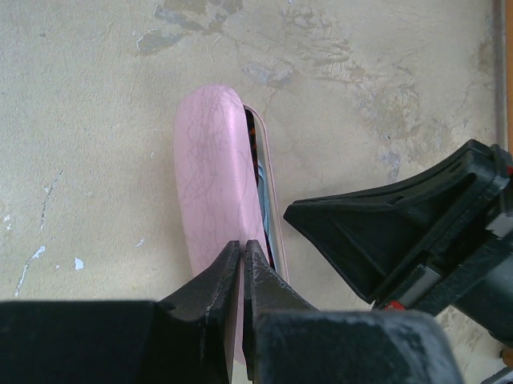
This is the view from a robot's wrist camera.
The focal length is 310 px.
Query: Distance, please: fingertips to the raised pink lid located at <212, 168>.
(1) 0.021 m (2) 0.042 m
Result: (2)
